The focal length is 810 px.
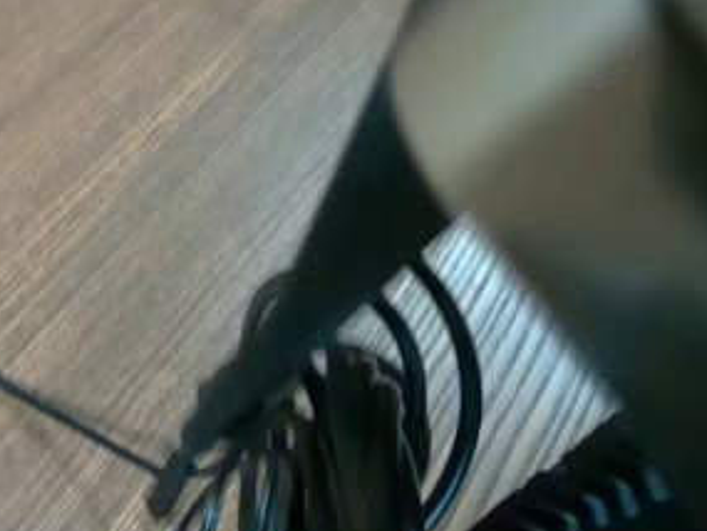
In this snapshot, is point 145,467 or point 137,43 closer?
point 145,467

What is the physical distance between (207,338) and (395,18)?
0.652 ft

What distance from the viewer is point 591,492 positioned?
0.407ft

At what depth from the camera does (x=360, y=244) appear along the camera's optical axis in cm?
9.4

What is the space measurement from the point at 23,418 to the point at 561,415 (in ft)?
0.693

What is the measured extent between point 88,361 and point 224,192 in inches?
3.59

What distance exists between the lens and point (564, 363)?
34.9 centimetres

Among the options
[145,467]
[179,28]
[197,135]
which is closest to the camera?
[145,467]

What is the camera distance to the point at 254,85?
0.375 metres

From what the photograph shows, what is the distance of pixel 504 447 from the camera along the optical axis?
32.5 cm

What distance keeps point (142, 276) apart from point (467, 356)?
13.7 centimetres

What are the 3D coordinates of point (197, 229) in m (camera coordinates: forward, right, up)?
(0.336, -0.064, 0.014)

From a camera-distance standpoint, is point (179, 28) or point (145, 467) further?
point (179, 28)

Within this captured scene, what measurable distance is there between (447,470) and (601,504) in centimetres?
19.9

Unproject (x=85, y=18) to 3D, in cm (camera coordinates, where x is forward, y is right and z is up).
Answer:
(37.0, -11.9, 11.0)

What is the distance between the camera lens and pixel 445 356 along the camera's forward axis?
1.104 feet

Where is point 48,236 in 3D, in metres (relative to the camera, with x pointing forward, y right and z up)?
(0.320, -0.118, 0.011)

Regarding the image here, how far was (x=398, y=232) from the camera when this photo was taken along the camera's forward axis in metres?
0.091

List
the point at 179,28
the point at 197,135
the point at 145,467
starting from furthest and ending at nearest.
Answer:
the point at 179,28 > the point at 197,135 > the point at 145,467

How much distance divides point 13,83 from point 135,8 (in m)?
0.067

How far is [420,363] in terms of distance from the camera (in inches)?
13.07

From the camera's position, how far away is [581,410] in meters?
0.340

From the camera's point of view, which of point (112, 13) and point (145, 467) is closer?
point (145, 467)
